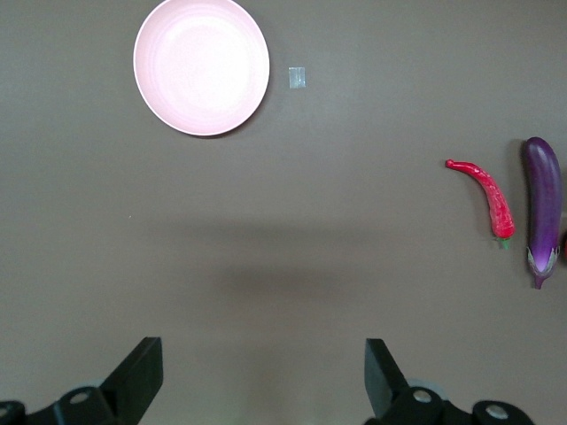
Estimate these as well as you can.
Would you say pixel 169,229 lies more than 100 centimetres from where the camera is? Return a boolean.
False
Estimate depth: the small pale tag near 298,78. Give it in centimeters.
52.2
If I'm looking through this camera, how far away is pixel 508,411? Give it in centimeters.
9.4
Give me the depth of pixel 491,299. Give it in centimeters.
58.5
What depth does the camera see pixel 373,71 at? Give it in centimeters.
51.9
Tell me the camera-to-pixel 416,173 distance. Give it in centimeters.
54.7
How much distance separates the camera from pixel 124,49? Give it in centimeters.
51.6
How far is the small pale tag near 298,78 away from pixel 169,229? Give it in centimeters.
31.8
